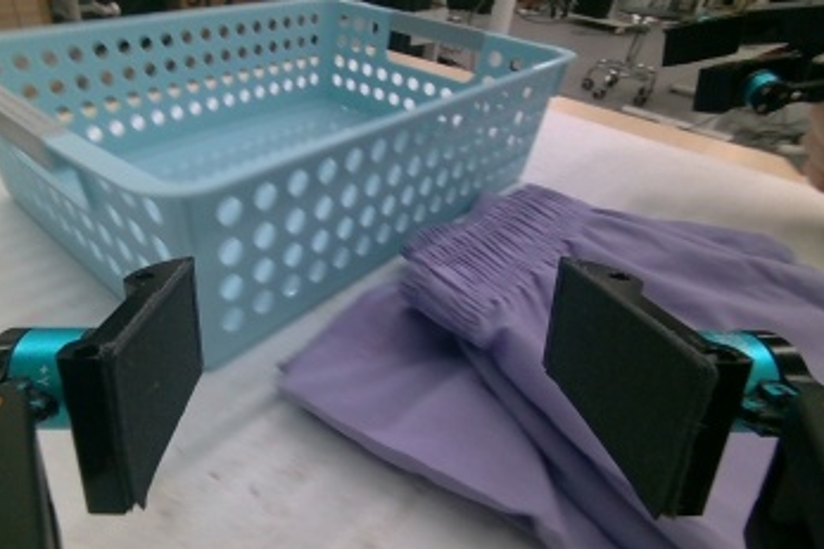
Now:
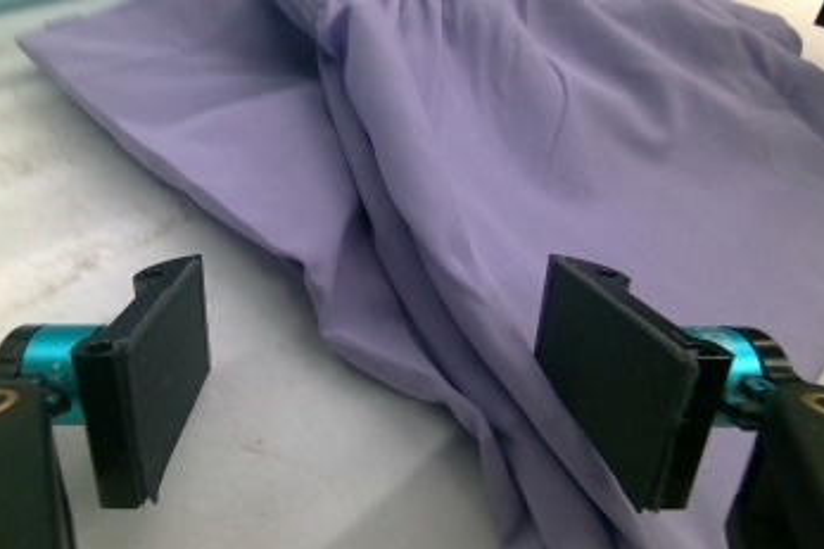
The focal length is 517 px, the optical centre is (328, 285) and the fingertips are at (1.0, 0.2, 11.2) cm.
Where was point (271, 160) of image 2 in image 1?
[473, 437]
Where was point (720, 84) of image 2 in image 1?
[748, 296]
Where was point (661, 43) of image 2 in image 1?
[693, 279]
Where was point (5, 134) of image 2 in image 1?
[275, 451]
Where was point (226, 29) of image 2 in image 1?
[390, 338]
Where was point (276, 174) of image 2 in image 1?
[481, 448]
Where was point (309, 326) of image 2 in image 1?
out of view
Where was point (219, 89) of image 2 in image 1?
[407, 384]
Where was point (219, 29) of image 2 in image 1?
[385, 339]
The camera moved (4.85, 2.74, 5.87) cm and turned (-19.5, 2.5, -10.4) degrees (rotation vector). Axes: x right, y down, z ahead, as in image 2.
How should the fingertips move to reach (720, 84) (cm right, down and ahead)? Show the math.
In image 1: (748, 296)
Lens distortion: small
With the camera's turn undone = (748, 296) rotated by (19.5, -2.5, 10.4) degrees = (729, 194)
Disparity in y = 194 - 84 = 110 px
Pixels from centre = 194 - 285 = -91 px
Depth = (focal length * move down - pixels from centre * move ahead) / disparity = (517 * 2.74 - (-91) * 5.87) / 110 = (1416.58 - (-534.17)) / 110 = 1950.75 / 110 = 17.7 cm
Right of the camera ~ 13.6 cm
Down from the camera ~ -7.0 cm
From the fingertips = (right, down, depth) - fingertips = (13.6, -7.0, 17.7) - (1.0, 0.2, 11.2) = (12.6, -7.2, 6.5) cm
Would the fingertips close on that exact spot? no
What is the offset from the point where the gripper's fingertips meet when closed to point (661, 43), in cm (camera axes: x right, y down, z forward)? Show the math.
In image 1: (693, 279)
Lens distortion: small
With the camera's turn undone = (693, 279) rotated by (19.5, -2.5, 10.4) degrees = (685, 167)
Disparity in y = 167 - 43 = 124 px
Pixels from centre = 167 - 285 = -118 px
Depth = (focal length * move down - pixels from centre * move ahead) / disparity = (517 * 2.74 - (-118) * 5.87) / 124 = (1416.58 - (-692.66)) / 124 = 2109.24 / 124 = 17.0 cm
Right of the camera ~ 11.1 cm
Down from the camera ~ -8.0 cm
From the fingertips = (right, down, depth) - fingertips = (11.1, -8.0, 17.0) - (1.0, 0.2, 11.2) = (10.1, -8.2, 5.8) cm
Would the fingertips close on that exact spot? no
